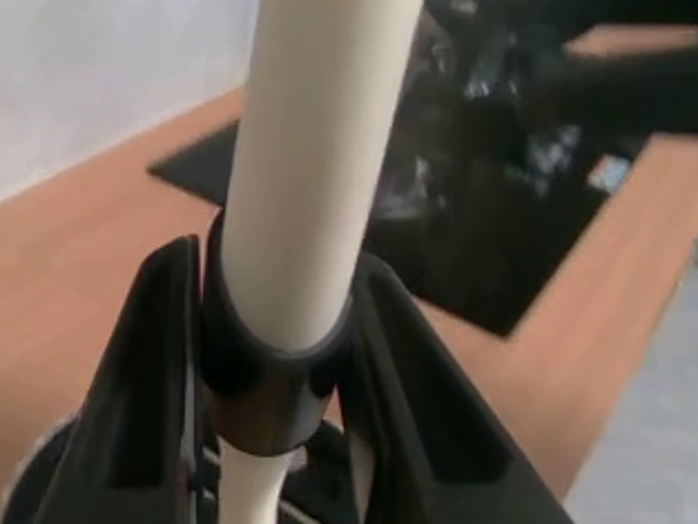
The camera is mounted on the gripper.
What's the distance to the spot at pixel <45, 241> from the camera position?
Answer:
I'd say 65.6 centimeters.
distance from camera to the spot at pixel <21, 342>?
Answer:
54.3 centimeters from the camera.
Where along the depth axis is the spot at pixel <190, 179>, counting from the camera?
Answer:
It's about 79.3 centimeters away.
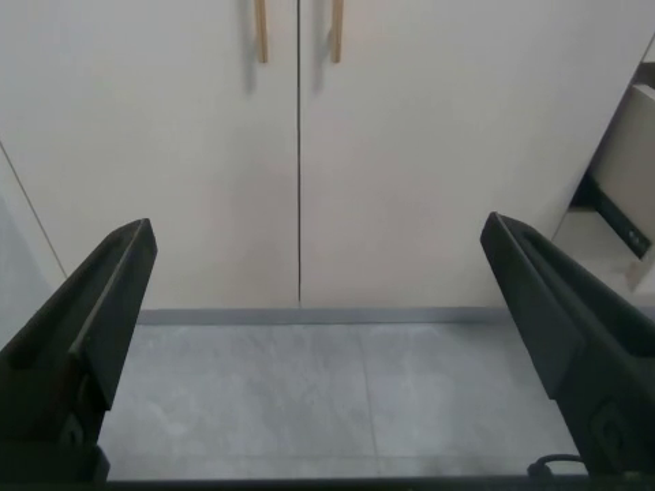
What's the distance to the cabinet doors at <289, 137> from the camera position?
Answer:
I'd say 60.1 centimeters.
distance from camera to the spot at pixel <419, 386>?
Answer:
86.8 centimeters from the camera.
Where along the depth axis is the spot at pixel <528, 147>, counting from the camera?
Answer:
It's about 64.3 centimeters away.
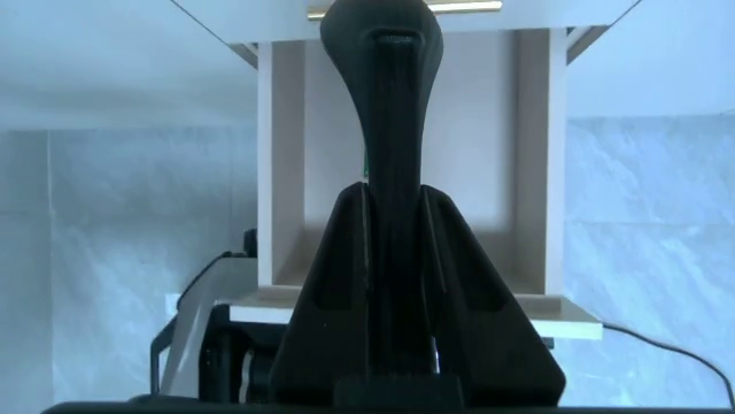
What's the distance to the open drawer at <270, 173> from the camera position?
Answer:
I'd say 45.6 centimeters.
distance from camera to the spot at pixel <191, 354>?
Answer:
73.1 centimeters from the camera.
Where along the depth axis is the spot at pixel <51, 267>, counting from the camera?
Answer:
It's about 109.0 centimeters away.
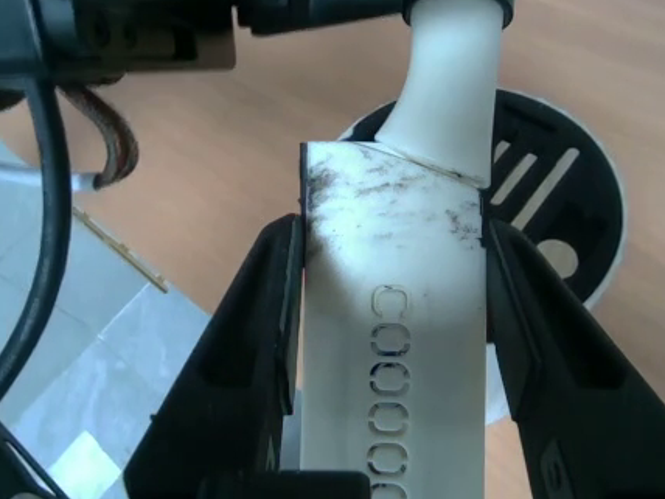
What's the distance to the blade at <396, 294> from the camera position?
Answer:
I'd say 11.2 centimeters.
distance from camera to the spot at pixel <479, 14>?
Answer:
11.7 centimeters from the camera.
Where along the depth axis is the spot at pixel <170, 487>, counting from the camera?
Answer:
It's about 6.6 centimeters away.
